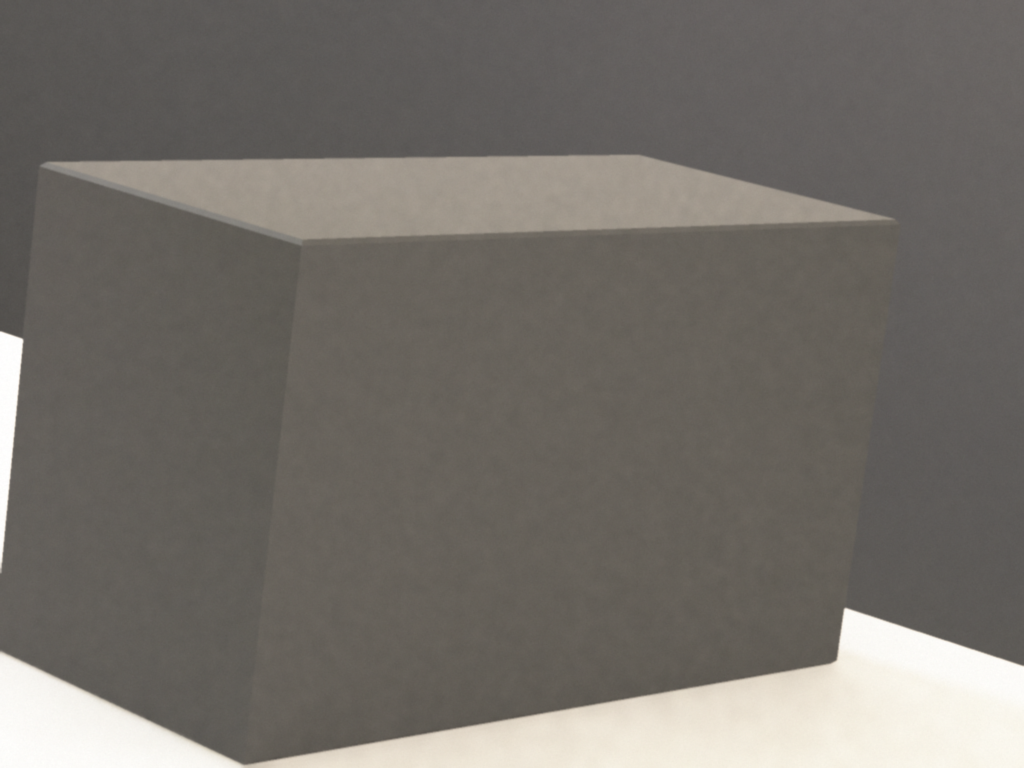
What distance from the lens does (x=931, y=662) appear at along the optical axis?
657 mm

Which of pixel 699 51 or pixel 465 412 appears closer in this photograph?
pixel 465 412

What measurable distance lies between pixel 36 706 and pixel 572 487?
0.096 m

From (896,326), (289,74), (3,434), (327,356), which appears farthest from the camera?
(289,74)

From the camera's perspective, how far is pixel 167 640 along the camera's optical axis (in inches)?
21.92

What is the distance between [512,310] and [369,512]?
0.041 meters

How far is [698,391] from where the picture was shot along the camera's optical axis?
0.601m

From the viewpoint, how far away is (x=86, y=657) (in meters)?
0.572

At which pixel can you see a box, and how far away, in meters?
(432, 438), 0.558 meters

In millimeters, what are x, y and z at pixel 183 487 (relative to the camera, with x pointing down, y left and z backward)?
(16, 52, -552)

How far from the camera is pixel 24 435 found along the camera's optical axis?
22.87 inches

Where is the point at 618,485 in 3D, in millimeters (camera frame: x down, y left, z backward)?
(17, -18, -592)

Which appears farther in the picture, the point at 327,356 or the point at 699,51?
the point at 699,51

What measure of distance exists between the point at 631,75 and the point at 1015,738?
35.2 cm

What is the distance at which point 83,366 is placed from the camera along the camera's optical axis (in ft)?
1.865

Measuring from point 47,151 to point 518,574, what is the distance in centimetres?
53.8

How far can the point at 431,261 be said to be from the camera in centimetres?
54.9

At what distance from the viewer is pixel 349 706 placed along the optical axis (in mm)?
559
